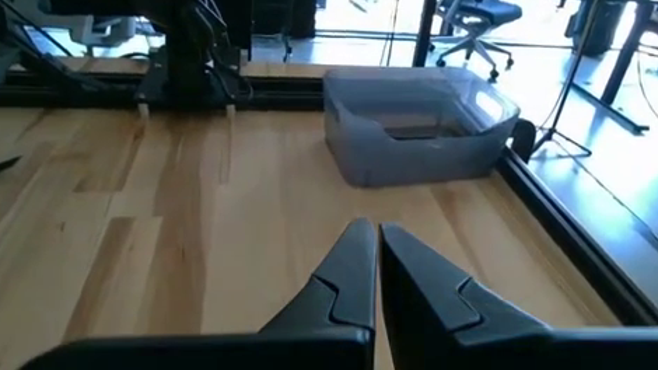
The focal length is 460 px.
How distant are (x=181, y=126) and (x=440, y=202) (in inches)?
12.62

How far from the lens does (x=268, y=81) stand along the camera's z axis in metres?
0.65

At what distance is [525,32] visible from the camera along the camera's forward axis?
3.70 meters

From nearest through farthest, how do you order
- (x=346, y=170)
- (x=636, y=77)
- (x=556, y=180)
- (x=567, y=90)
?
(x=346, y=170)
(x=556, y=180)
(x=567, y=90)
(x=636, y=77)

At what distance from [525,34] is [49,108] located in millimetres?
3908

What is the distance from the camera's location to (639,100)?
3.21m

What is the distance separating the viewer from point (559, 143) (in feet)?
8.38

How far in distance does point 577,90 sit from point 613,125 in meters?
0.53

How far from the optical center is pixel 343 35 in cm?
356.9

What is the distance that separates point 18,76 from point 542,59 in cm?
389.3

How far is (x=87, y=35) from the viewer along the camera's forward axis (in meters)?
1.87

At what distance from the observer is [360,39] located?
3588mm

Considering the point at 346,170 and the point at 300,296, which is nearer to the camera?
the point at 300,296

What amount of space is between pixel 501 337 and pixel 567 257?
16.22 inches

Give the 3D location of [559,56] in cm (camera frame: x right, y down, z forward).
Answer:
(194.7, -108.1, 371.8)

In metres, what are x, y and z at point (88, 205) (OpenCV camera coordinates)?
(-0.218, 0.018, 0.421)

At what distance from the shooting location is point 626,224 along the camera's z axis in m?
1.95

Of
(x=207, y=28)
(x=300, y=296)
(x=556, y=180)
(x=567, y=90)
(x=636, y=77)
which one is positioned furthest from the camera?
(x=636, y=77)

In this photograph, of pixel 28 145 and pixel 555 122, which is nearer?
pixel 28 145

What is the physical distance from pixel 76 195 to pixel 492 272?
38.4cm

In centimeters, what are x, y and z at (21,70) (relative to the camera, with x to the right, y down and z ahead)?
(-40.9, -15.2, 60.6)

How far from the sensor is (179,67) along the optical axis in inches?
22.50
